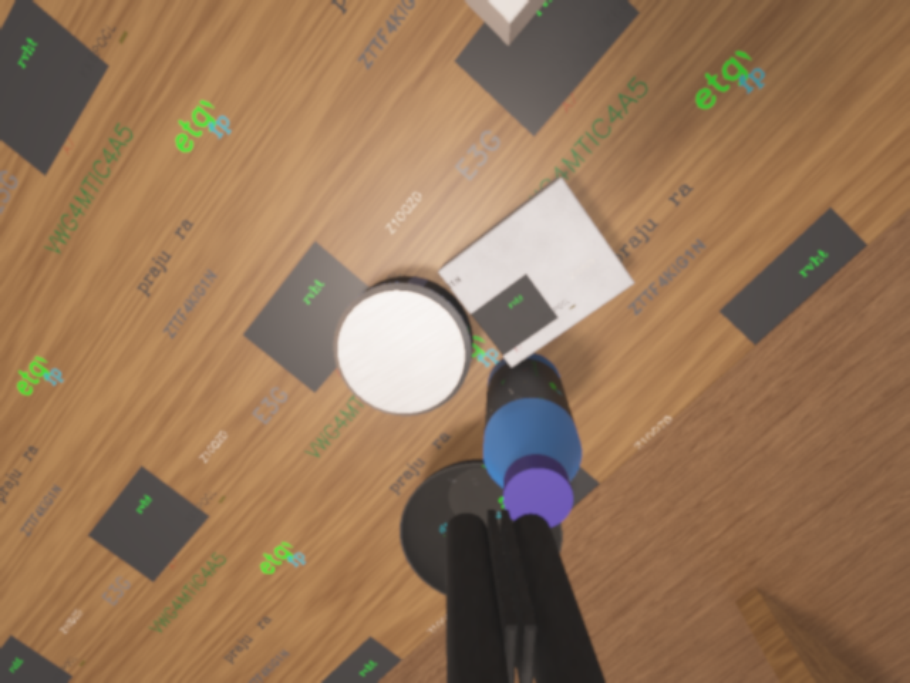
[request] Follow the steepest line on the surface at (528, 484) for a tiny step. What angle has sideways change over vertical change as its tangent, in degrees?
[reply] 90
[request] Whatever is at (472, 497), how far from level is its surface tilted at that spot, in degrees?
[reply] 0
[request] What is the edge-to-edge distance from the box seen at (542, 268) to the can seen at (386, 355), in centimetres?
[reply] 0.6
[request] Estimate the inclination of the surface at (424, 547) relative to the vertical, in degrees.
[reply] 28
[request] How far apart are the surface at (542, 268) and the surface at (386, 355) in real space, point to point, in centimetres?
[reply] 10.6
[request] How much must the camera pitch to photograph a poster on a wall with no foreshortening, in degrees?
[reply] 73
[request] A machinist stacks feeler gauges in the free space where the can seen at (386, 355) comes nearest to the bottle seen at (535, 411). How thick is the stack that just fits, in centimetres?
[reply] 1.6
